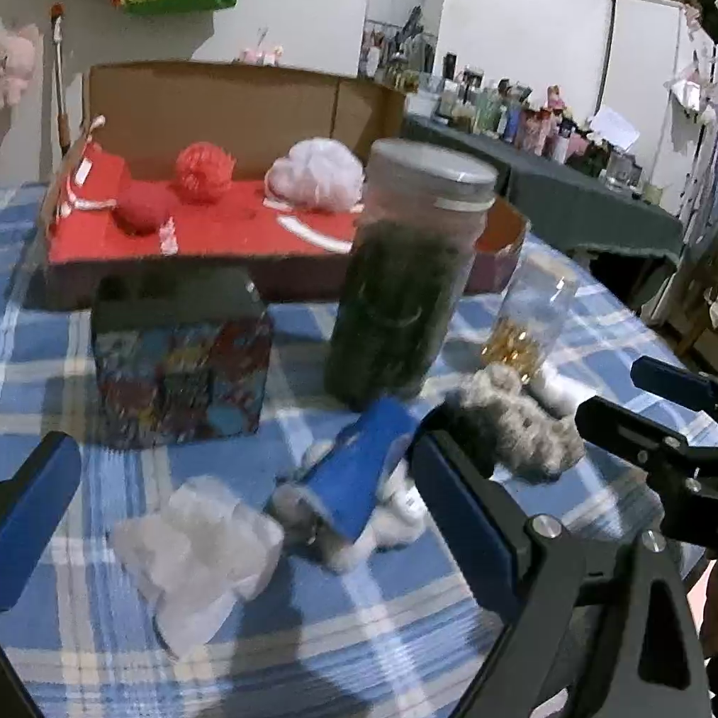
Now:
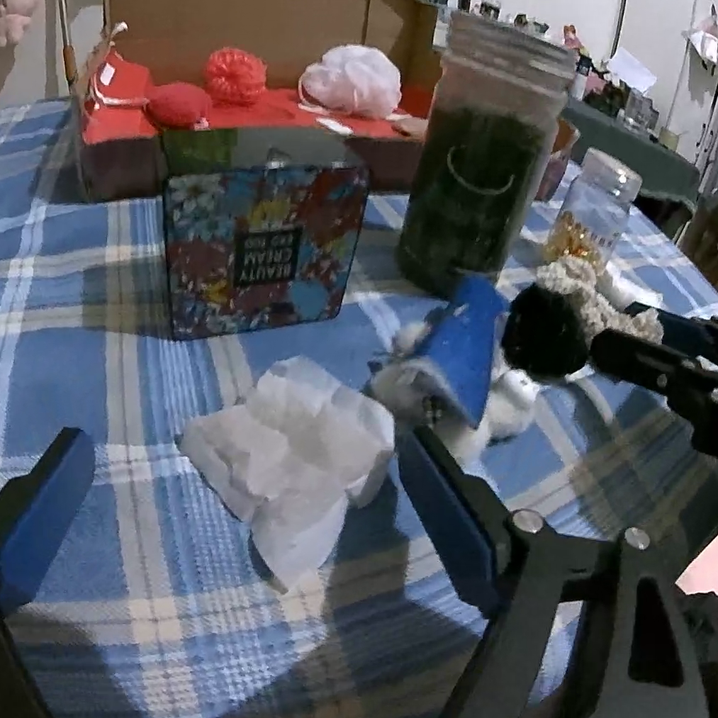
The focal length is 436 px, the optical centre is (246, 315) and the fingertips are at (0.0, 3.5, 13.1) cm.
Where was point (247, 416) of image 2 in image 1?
[160, 523]
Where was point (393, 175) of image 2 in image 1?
[333, 286]
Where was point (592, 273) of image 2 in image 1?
[516, 380]
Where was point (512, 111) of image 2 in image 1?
[423, 247]
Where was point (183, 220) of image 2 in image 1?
[111, 365]
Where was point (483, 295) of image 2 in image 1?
[388, 417]
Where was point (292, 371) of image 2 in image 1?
[200, 488]
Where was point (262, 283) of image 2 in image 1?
[183, 409]
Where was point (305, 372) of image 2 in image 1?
[212, 489]
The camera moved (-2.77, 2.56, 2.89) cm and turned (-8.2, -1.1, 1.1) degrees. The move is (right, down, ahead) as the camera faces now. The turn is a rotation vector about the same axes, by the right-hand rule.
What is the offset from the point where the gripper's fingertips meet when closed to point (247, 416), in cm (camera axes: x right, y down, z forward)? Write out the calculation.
Same point in image 1: (160, 523)
Lens distortion: too large to triangulate
Depth by eye ≈ 12.4 cm
Right of the camera = (x - centre x) * depth / focal length = (247 - 246) * 12.4 / 436 = 0.0 cm
Down from the camera = (y - centre y) * depth / focal length = (416 - 315) * 12.4 / 436 = 2.9 cm
Offset = (right, down, depth) - fingertips = (0.0, 2.9, 12.4) - (0.0, 3.5, 13.1) = (0.0, -0.6, -0.7) cm
Would the fingertips close on that exact spot? yes
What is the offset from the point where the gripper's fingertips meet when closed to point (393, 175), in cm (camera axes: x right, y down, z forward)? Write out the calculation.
Same point in image 1: (333, 286)
Lens distortion: too large to triangulate
Depth by eye ≈ 25.1 cm
Right of the camera ≈ 9.2 cm
Down from the camera ≈ -8.7 cm
Offset = (right, down, depth) - fingertips = (9.2, -8.7, 25.1) - (0.0, 3.5, 13.1) = (9.2, -12.2, 12.0) cm
Would the fingertips close on that exact spot? no
